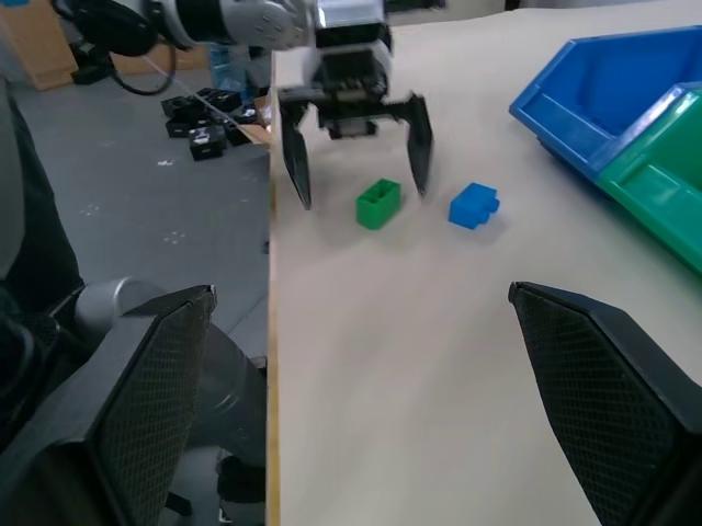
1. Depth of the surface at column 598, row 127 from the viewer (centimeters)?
around 28.6 cm
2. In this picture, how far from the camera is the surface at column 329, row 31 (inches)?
around 10.8 in
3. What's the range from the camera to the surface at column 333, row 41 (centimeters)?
around 28.0 cm
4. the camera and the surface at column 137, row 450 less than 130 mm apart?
yes
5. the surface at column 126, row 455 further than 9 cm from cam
no
